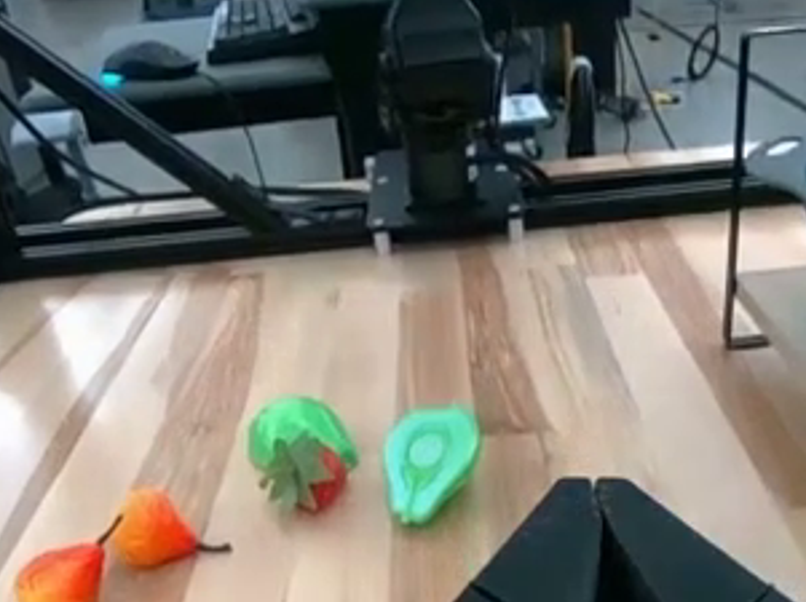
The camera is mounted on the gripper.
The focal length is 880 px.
- Were the wrist camera rolled upside down about its lens axis, would the small red strawberry located at (306,472) show up to the right or left of the green fruit located at (432,453)?
= right
- Reading across the image the way English is read, which one comes earlier, the green fruit located at (432,453) or the small red strawberry located at (306,472)?
= the small red strawberry
